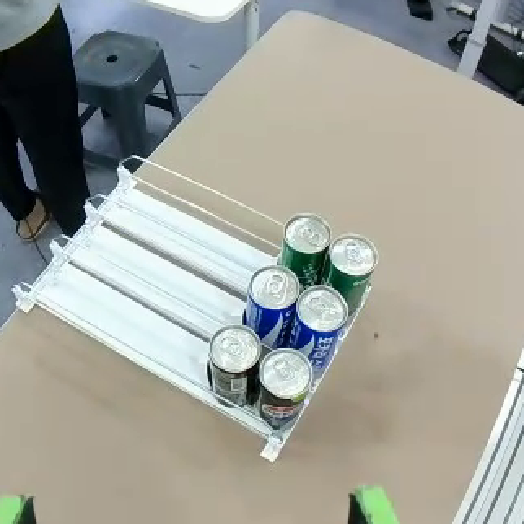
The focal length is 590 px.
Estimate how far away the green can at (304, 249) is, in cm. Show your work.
True span ≈ 4.4 cm
Endpoints: (284, 245), (325, 254)
Span in pixels = √((325 − 284)² + (254 − 245)²) = 42 px
Distance from the camera = focal length × true span / span in pixels = 590 × 4.4 / 42 = 61.8 cm
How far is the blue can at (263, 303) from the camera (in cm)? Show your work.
True span ≈ 4.7 cm
Endpoints: (247, 300), (293, 311)
Span in pixels = √((293 − 247)² + (311 − 300)²) = 47 px
Distance from the camera = focal length × true span / span in pixels = 590 × 4.7 / 47 = 59.0 cm
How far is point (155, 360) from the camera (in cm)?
69.5
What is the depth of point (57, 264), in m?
0.760
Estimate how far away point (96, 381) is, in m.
0.692
